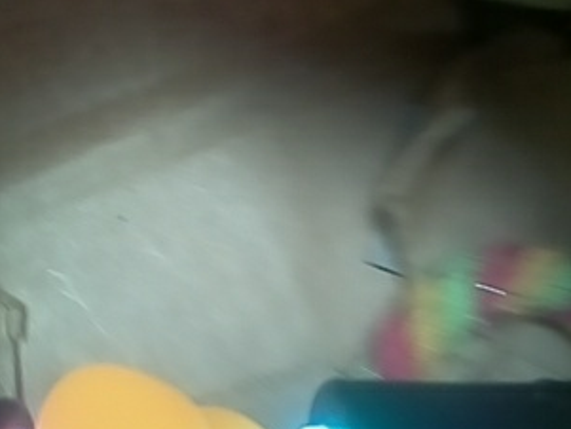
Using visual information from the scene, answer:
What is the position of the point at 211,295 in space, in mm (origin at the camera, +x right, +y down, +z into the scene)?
(-18, 21, 160)

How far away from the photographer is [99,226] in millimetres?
160

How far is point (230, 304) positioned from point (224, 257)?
1.2 centimetres

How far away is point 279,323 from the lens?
161 millimetres

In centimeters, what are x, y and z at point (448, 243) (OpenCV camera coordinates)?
(4.2, 0.8, 17.4)

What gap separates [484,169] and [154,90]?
0.091 m

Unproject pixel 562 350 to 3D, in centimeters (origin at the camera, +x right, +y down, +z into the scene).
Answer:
(6.8, 3.3, 16.7)

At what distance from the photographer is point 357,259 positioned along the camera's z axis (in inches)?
6.67

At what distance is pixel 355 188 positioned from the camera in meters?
0.174

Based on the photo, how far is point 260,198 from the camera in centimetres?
16.9

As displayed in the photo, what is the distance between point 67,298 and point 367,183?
8.5 cm

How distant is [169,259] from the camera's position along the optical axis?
0.528 ft

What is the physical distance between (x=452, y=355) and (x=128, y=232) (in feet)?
0.286

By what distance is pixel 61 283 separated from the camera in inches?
6.07

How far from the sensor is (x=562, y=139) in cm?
18.5

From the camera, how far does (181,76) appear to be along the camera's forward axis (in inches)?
6.61

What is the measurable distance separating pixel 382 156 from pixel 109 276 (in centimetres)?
8.0
